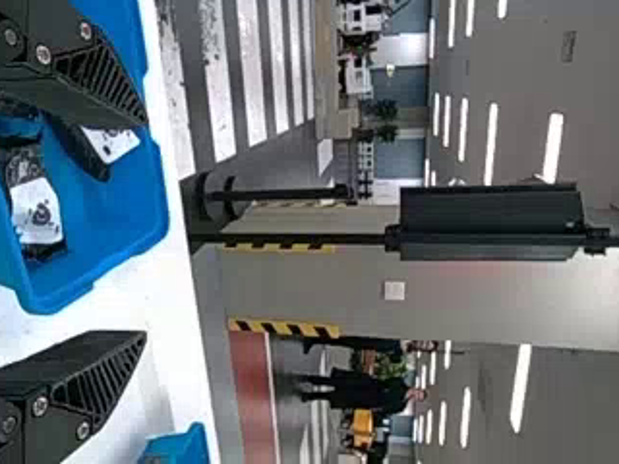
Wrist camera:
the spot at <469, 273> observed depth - 100.8 in
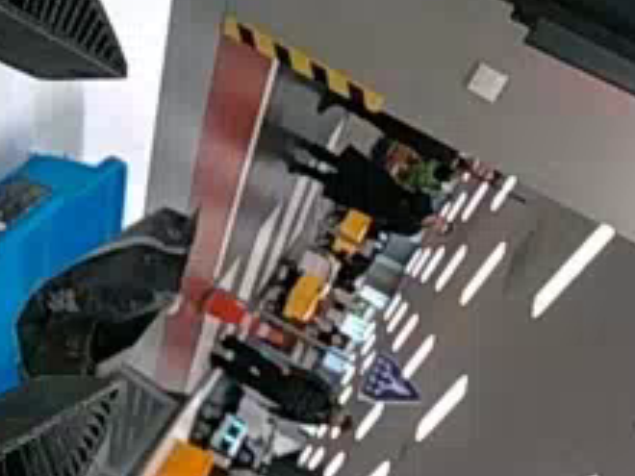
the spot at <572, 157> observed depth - 99.3 in
